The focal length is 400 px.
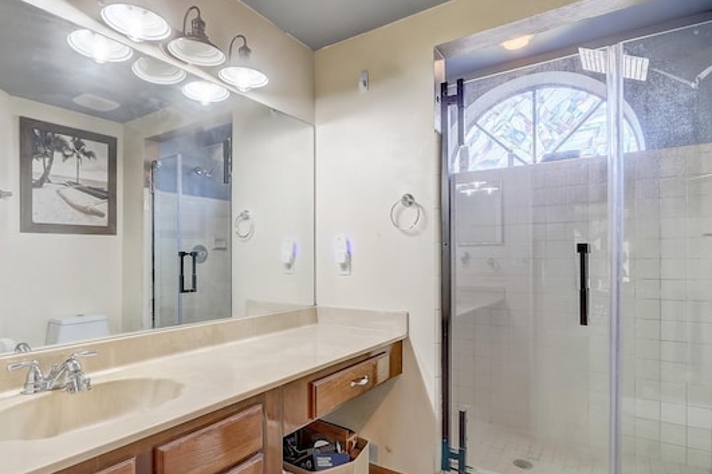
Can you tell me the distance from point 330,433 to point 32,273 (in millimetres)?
1417

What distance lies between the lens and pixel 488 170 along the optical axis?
2392 mm

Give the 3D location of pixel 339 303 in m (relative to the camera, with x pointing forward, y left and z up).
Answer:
(2.26, 0.10, -0.38)

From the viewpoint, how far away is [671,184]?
205 centimetres

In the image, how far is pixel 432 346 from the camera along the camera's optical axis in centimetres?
200

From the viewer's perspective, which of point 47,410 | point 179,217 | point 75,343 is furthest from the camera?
point 179,217

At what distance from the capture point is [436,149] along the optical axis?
203 centimetres

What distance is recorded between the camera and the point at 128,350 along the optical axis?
1415 mm

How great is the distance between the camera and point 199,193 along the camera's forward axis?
1835 millimetres

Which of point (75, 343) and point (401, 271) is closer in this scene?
point (75, 343)

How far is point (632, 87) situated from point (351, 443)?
2158 mm

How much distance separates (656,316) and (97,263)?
2.61m

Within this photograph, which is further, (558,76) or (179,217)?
(558,76)

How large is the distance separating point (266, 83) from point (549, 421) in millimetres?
2431

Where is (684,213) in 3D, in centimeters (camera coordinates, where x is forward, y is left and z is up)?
(204, -157, 11)

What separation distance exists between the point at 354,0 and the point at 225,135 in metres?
0.89

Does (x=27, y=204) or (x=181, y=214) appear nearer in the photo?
(x=27, y=204)

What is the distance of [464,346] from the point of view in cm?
219

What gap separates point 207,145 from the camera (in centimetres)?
186

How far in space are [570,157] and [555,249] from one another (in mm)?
505

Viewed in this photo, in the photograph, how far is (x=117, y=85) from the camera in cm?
150

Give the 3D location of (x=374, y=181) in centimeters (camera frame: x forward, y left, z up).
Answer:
(218, -9, 30)

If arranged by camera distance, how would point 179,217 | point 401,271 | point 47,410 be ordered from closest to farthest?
point 47,410 < point 179,217 < point 401,271
